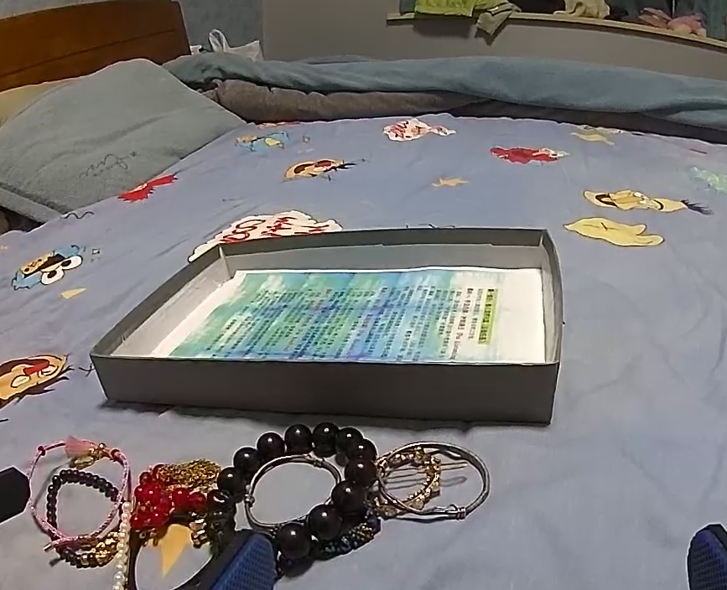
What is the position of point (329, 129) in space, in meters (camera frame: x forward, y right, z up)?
(1.116, -0.086, 0.370)

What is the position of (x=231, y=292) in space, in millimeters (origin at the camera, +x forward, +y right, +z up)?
(450, -118, 5)

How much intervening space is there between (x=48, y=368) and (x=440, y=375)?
1.113ft

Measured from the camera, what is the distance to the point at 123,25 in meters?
1.446

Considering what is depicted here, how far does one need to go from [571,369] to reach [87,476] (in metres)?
0.286

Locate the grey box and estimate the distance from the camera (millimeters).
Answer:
[332, 388], 262 millimeters

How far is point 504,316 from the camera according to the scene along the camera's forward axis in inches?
13.36

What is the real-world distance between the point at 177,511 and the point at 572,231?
0.422 meters

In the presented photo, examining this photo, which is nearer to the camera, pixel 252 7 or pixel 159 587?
pixel 159 587

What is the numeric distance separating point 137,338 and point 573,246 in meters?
0.376

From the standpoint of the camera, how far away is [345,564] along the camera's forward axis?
0.606 feet

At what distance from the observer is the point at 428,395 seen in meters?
0.248

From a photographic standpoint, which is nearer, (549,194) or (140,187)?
(549,194)

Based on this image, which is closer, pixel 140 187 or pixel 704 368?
pixel 704 368

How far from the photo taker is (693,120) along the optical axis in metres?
0.971

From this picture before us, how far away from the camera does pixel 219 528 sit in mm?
201

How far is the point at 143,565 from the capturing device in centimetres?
20.4

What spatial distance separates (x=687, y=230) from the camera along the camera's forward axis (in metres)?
0.465
